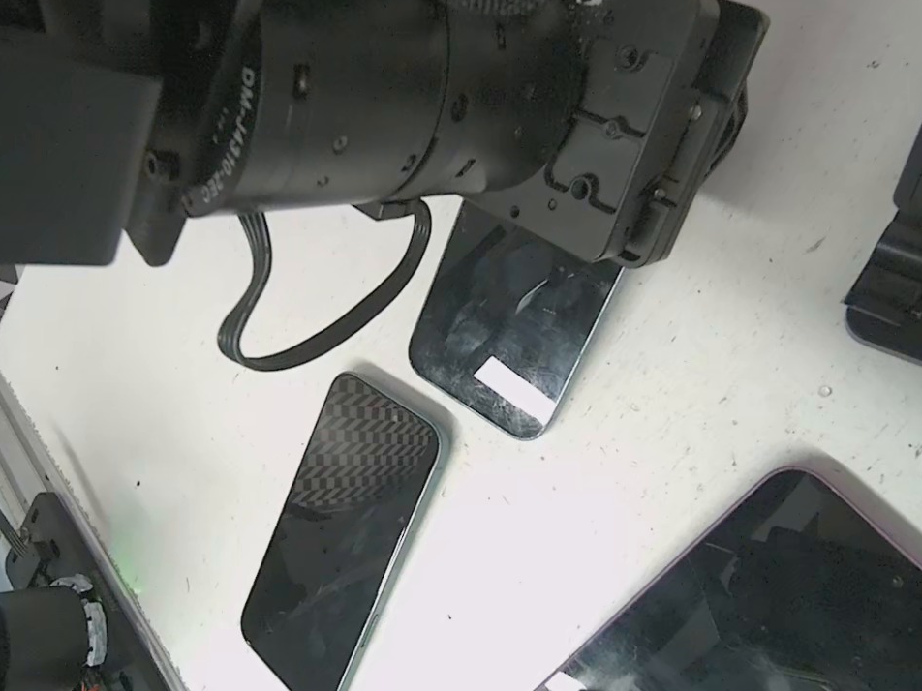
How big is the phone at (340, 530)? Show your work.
True size ~ 14.5 cm
Endpoints: (281, 680), (394, 399)
Apparent size = sqrt((394 - 281)**2 + (680 - 399)**2) = 303 px
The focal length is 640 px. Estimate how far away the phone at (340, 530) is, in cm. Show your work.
Depth = focal length * true size / apparent size = 640 * 14.5 / 303 = 30.6 cm
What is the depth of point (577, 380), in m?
0.262
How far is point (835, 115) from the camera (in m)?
0.222
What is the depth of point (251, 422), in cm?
36.0
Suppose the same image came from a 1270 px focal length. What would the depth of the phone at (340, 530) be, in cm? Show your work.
Depth = focal length * true size / apparent size = 1270 * 14.5 / 303 = 60.8 cm
